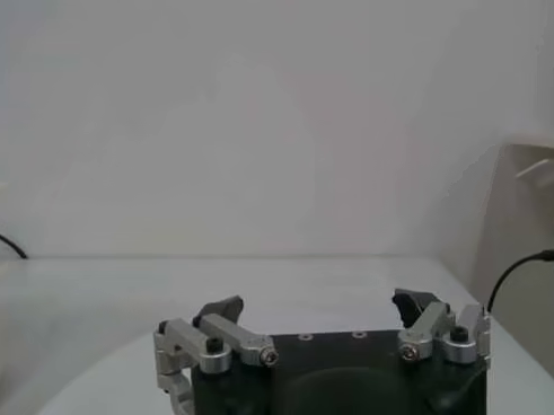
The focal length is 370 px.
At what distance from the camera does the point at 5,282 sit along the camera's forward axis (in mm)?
586

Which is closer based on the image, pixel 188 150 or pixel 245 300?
pixel 245 300

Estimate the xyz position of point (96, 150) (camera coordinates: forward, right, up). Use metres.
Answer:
(0.628, -0.295, 0.093)

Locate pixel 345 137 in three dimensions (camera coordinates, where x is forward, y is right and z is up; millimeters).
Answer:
(594, 111, 113)

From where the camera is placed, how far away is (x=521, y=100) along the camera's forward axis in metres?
0.56

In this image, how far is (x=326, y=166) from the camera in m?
0.61

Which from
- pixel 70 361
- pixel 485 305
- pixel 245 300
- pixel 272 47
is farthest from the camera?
pixel 485 305

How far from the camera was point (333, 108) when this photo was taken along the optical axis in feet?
1.92

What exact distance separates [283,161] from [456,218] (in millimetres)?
310

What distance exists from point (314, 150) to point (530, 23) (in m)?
0.38

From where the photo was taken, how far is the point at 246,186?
0.62m

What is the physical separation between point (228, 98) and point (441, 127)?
342mm

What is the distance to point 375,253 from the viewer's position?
642 millimetres

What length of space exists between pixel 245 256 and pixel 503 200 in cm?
45.3

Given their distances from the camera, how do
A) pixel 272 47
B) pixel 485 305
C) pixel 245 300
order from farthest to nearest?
pixel 485 305, pixel 272 47, pixel 245 300

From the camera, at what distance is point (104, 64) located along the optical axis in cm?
59.2

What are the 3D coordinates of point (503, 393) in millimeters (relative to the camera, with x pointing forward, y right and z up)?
(312, 201, -165)

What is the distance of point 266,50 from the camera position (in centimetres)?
56.9

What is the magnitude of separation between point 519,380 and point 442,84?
42.5 cm

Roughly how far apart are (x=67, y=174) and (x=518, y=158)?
74.3 cm

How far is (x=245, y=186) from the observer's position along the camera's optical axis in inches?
24.63

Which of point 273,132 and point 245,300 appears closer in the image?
point 245,300

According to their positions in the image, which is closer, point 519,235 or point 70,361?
point 70,361
